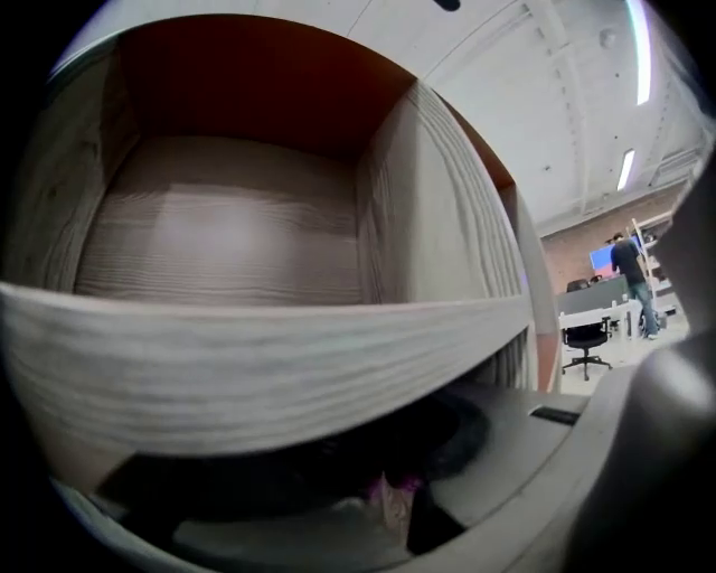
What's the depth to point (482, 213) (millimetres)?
74
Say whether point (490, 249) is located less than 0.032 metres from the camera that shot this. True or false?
False
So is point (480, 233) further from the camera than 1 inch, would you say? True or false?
True
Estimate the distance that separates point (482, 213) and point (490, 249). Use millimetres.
20
